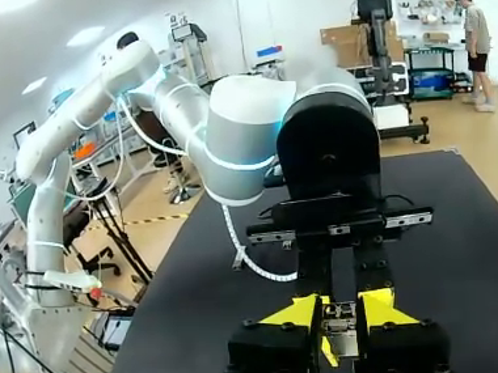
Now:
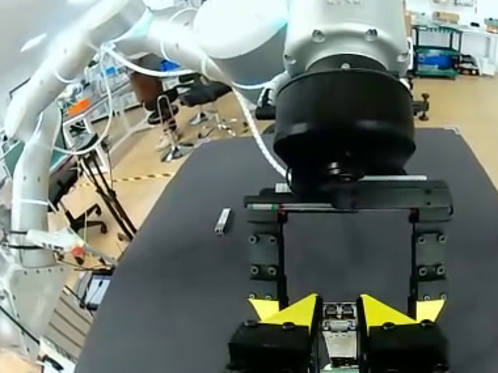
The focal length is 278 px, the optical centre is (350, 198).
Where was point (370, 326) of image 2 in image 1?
on the gripper
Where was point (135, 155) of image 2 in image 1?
[143, 197]
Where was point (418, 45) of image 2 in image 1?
[413, 68]
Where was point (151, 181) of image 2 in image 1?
[161, 223]
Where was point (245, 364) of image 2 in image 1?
on the gripper
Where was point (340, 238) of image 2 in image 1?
[351, 265]
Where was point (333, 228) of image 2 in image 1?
[344, 256]
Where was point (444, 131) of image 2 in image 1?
[444, 153]
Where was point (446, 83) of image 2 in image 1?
[443, 103]
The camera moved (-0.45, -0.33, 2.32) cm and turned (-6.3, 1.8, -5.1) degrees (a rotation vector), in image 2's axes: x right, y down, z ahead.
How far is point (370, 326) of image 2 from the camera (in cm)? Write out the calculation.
Same point in image 1: it moves with the camera, so can't triangulate
Estimated depth ≈ 8.8 cm
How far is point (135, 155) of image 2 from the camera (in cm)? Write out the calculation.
Same point in image 1: (143, 197)
Lens distortion: too large to triangulate
Estimated depth ≈ 240.4 cm
